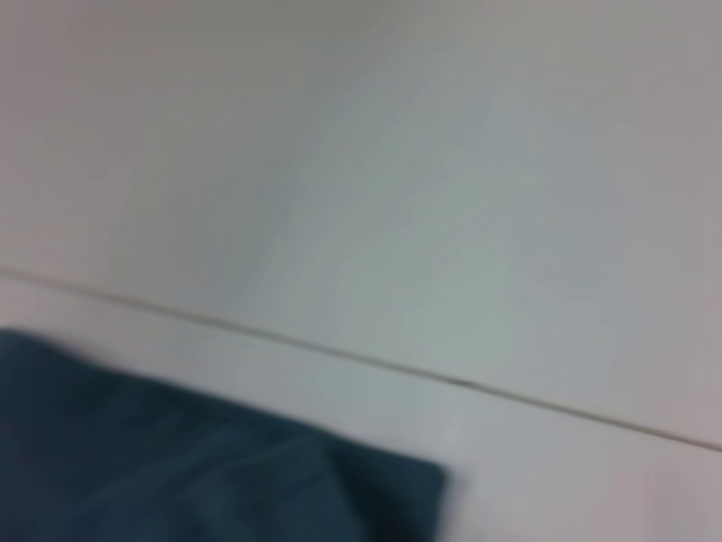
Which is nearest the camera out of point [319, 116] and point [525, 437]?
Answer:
Point [525, 437].
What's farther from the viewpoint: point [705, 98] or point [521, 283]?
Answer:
Point [705, 98].
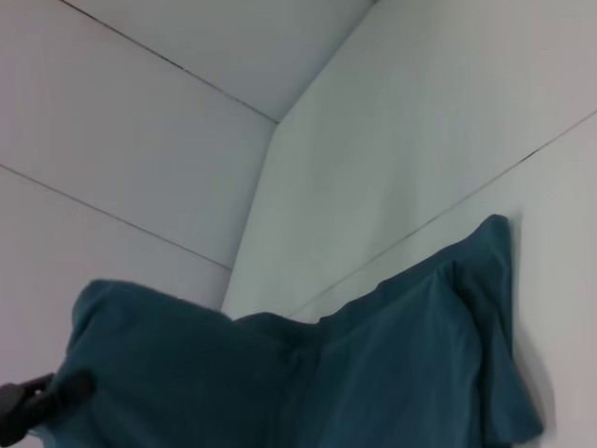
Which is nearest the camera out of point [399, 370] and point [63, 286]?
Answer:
Point [399, 370].
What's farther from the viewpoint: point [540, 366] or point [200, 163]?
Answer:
Point [200, 163].
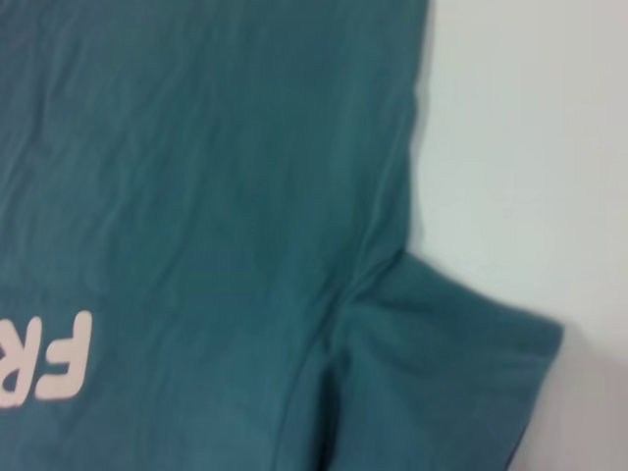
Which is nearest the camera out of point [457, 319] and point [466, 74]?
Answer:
Point [457, 319].
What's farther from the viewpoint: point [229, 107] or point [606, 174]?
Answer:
Point [229, 107].
